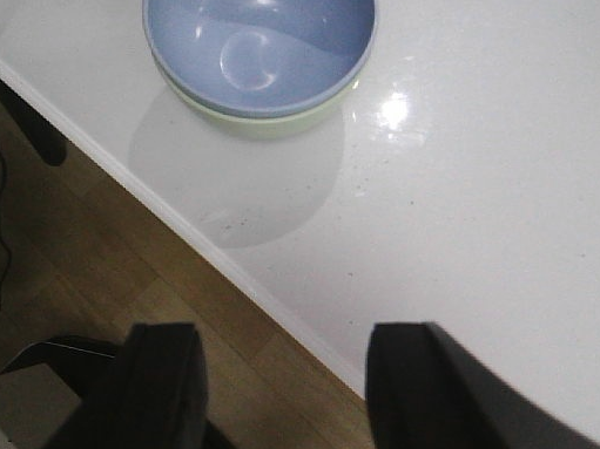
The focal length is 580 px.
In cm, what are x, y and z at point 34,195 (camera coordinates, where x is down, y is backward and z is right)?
(-6.2, -119.4, -55.7)

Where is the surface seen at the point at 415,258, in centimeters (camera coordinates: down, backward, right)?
(2.0, -35.3, 6.9)

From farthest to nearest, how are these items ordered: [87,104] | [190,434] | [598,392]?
[87,104] > [598,392] > [190,434]

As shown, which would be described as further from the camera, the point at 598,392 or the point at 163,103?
the point at 163,103

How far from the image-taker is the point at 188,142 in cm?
37.7

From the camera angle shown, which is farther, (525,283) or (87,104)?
(87,104)

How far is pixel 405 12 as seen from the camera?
42.0 cm

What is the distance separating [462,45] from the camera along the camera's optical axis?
0.411 metres

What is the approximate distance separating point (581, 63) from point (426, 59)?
10.5 centimetres

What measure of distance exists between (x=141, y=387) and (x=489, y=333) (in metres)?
0.283

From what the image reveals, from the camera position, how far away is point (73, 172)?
1.210 m

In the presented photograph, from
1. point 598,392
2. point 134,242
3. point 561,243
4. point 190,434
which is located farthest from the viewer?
point 134,242

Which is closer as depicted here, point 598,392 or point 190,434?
point 190,434

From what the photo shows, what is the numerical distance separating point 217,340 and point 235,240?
778 millimetres

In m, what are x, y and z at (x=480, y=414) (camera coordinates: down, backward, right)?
(0.026, -0.082, 0.025)

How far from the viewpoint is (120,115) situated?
0.383 m

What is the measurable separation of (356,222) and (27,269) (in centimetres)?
97.7

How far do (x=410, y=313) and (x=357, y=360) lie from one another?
0.136 feet

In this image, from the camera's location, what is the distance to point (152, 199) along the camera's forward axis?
363mm

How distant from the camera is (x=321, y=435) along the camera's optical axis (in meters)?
1.041

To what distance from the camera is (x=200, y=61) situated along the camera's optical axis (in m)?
0.372

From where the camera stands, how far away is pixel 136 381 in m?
0.091

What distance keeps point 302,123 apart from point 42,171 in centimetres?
103.8
